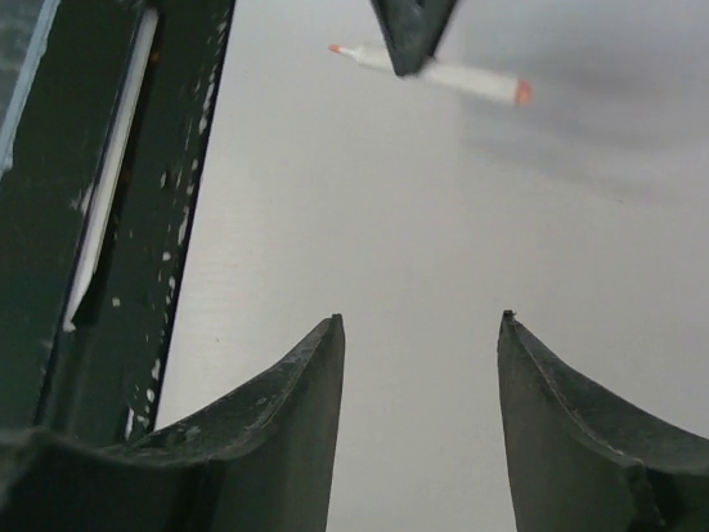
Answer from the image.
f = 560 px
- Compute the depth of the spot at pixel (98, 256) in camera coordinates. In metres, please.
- 0.360m
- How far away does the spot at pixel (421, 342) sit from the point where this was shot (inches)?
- 12.9in
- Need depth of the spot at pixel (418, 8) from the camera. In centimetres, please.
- 26.6cm
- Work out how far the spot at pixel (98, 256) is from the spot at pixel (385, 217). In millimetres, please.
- 177mm
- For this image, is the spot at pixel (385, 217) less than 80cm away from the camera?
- yes
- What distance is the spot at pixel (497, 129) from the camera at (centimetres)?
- 37.4cm
